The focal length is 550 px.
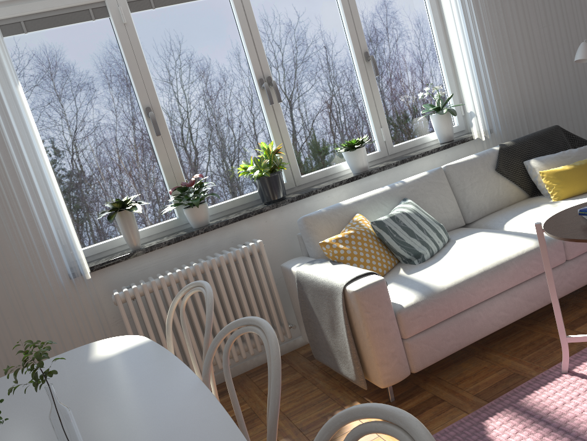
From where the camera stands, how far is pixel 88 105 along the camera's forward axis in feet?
10.7

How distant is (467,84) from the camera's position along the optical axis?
3.87 metres

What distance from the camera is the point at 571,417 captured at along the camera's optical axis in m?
2.06

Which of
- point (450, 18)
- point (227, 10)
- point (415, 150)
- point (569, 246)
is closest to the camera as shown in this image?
point (569, 246)

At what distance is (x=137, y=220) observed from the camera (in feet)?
11.1

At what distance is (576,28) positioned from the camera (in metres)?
4.19

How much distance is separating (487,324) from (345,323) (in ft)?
2.37

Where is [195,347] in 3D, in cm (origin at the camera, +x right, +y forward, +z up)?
(-55, 306, -71)

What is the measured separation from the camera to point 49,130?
125 inches

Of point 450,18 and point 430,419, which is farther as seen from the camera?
point 450,18

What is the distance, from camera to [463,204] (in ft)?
11.5

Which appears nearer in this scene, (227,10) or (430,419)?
(430,419)

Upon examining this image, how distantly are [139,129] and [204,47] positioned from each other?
669 millimetres

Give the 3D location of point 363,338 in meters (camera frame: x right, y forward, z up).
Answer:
(0.32, 2.47, -0.53)

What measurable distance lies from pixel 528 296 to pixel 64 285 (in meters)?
2.41

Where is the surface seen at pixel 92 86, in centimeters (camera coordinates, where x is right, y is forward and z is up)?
(-119, 326, 79)

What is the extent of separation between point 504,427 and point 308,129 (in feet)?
7.57

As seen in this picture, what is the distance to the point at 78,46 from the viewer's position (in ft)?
10.6

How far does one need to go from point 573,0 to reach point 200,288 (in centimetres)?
385

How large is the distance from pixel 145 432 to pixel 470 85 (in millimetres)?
3358

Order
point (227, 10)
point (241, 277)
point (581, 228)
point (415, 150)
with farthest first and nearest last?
point (415, 150)
point (227, 10)
point (241, 277)
point (581, 228)

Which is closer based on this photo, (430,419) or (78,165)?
(430,419)

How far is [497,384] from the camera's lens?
2.44 m
